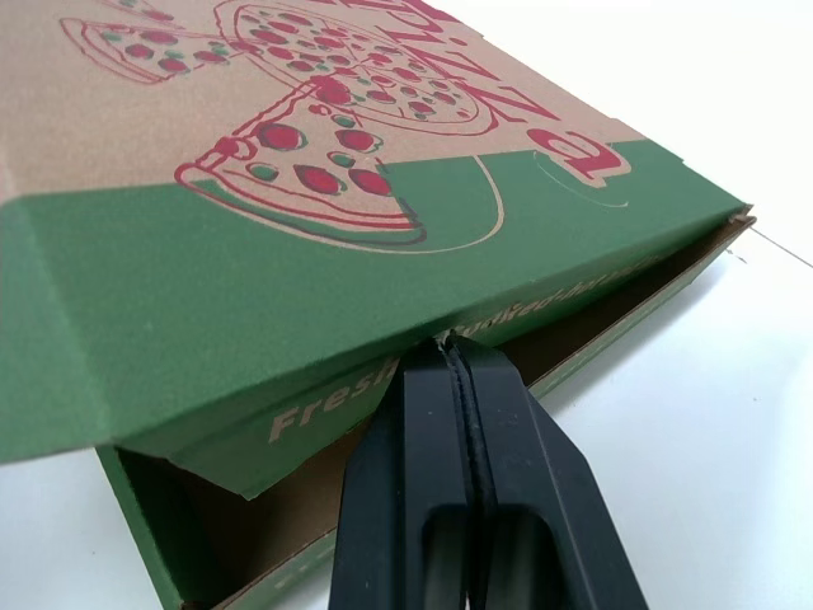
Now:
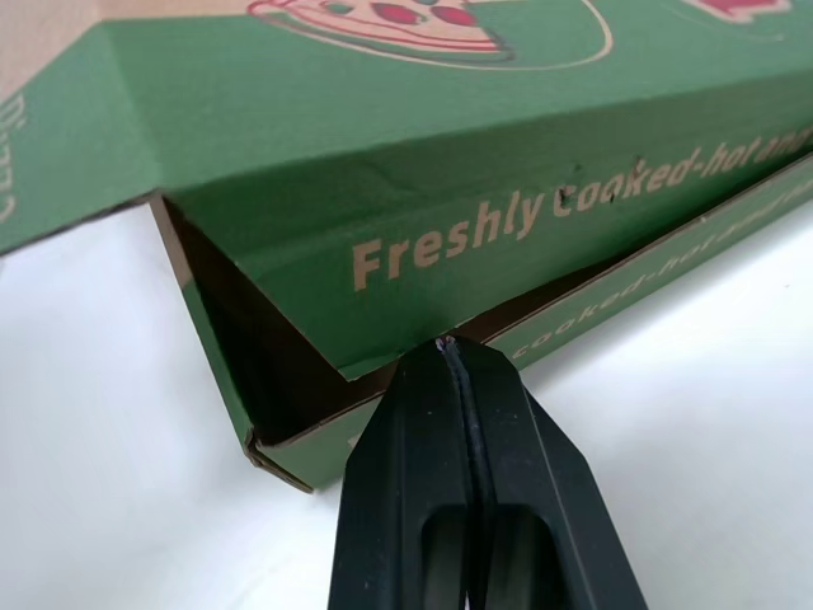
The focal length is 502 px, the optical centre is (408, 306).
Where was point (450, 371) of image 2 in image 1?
on the gripper
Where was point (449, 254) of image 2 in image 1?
moved
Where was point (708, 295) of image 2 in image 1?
hidden
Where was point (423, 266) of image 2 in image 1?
moved
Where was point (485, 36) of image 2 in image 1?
moved
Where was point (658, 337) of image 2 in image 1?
hidden
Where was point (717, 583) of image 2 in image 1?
out of view
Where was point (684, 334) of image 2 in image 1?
hidden
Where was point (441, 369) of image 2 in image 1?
on the gripper
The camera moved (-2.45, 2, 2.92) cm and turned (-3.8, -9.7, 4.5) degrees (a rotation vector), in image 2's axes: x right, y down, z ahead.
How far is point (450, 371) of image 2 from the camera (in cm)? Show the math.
Match in image 1: it moves with the camera, so can't triangulate
Depth ≈ 7.9 cm
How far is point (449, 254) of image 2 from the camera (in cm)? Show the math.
Match in image 1: it moved, so can't triangulate
Depth ≈ 8.1 cm
